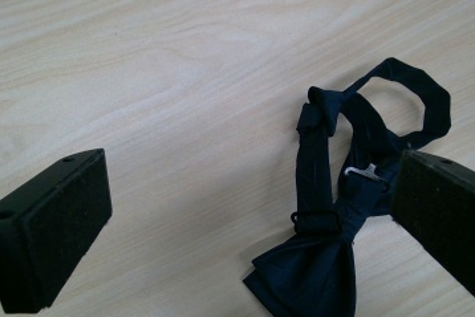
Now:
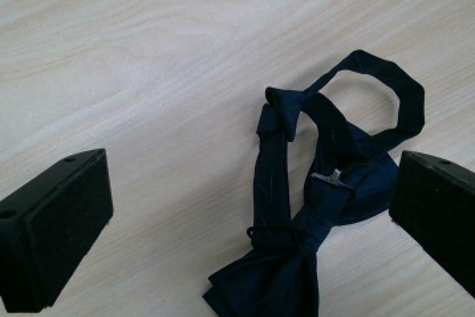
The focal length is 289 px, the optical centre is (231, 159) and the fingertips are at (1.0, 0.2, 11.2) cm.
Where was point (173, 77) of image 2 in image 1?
[219, 77]
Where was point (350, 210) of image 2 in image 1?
[385, 201]
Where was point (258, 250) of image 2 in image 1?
[299, 235]
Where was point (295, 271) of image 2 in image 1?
[334, 256]
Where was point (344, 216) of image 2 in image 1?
[379, 207]
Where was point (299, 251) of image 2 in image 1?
[341, 235]
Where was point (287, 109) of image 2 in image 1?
[329, 106]
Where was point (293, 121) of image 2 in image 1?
[334, 117]
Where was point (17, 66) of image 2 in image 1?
[78, 62]
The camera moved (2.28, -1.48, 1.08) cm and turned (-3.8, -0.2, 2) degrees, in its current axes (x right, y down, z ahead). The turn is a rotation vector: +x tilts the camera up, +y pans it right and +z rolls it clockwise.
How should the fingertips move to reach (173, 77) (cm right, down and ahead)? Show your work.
Match in image 1: (219, 77)
Lens distortion: small
With the camera's turn undone = (219, 77) rotated by (3.8, 0.2, -2) degrees = (217, 56)
Disparity in x = 217 − 173 = 44 px
Pixels from centre = 217 − 231 = -14 px
Depth = (focal length × move right − pixels from centre × move ahead) ÷ disparity = (289 × 2.28 − (-14) × 1.08) ÷ 44 = (658.92 − (-15.12)) ÷ 44 = 674.04 ÷ 44 = 15.3 cm
Right of the camera = (x − centre x) × depth ÷ focal length = (173 − 231) × 15.3 ÷ 289 = -3.1 cm
Down from the camera = (y − centre y) × depth ÷ focal length = (77 − 159) × 15.3 ÷ 289 = -4.3 cm
Offset = (right, down, depth) − fingertips = (-3.1, -4.3, 15.3) − (1.0, 0.2, 11.2) = (-4.1, -4.5, 4.1) cm
Between the fingers? no
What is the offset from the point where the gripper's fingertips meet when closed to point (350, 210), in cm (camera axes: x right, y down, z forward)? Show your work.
Match in image 1: (385, 201)
Lens distortion: small
With the camera's turn undone = (385, 201) rotated by (3.8, 0.2, -2) degrees = (386, 176)
Disparity in x = 386 − 350 = 36 px
Pixels from centre = 386 − 231 = 155 px
Depth = (focal length × move right − pixels from centre × move ahead) ÷ disparity = (289 × 2.28 − 155 × 1.08) ÷ 36 = (658.92 − 167.4) ÷ 36 = 491.52 ÷ 36 = 13.7 cm
Right of the camera = (x − centre x) × depth ÷ focal length = (350 − 231) × 13.7 ÷ 289 = 5.6 cm
Down from the camera = (y − centre y) × depth ÷ focal length = (210 − 159) × 13.7 ÷ 289 = 2.4 cm
Offset = (right, down, depth) − fingertips = (5.6, 2.4, 13.7) − (1.0, 0.2, 11.2) = (4.6, 2.2, 2.5) cm
Between the fingers? no
